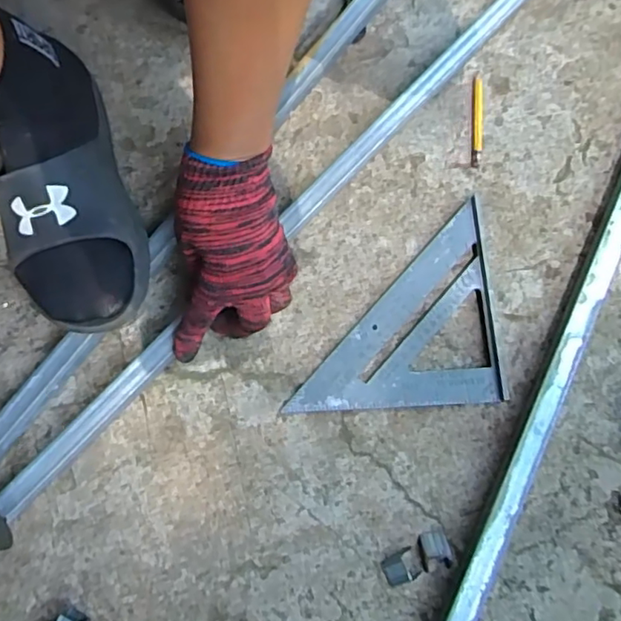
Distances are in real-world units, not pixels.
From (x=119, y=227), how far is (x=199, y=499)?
22.6 centimetres

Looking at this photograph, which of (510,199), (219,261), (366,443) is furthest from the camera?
(510,199)

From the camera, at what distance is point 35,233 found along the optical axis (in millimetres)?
445

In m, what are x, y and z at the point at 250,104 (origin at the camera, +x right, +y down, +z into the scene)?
(-0.039, -0.134, 0.365)

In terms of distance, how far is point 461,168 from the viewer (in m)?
0.52

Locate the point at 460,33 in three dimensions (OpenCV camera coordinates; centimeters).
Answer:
(14.8, -27.3, 55.8)

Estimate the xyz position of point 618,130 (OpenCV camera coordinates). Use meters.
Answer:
(0.286, -0.167, 0.532)

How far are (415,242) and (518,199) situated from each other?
103 millimetres

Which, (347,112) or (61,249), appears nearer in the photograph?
(61,249)

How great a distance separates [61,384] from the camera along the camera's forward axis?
18.69 inches

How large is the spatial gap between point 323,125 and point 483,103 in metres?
0.15

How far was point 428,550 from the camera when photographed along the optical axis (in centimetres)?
43.6

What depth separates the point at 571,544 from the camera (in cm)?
44.1

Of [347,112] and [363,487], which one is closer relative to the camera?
[363,487]

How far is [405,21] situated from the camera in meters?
0.56

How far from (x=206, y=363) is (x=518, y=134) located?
355 millimetres

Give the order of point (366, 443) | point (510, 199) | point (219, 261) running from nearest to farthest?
point (219, 261)
point (366, 443)
point (510, 199)

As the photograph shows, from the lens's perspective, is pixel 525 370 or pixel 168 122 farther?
pixel 168 122

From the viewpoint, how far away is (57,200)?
436mm

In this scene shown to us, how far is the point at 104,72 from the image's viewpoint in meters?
0.55

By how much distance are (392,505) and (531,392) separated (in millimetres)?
144

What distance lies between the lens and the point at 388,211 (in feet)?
1.68

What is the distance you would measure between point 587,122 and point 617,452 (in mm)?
298
